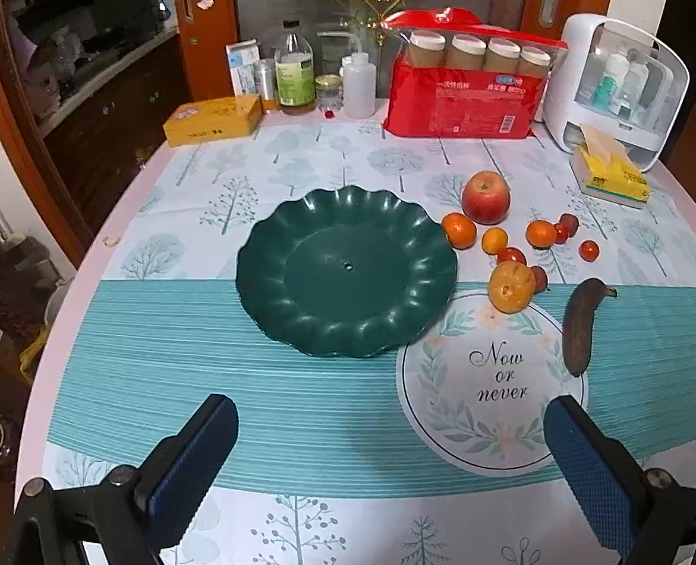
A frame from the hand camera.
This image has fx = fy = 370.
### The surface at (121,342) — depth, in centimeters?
around 36.5 centimeters

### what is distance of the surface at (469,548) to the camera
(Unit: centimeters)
around 22.9 centimeters

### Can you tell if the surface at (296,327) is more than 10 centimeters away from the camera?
yes

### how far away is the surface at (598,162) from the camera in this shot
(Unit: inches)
around 19.1 inches

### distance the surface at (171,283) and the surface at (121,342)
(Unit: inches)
around 3.8 inches

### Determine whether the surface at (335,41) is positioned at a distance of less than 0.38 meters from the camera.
no

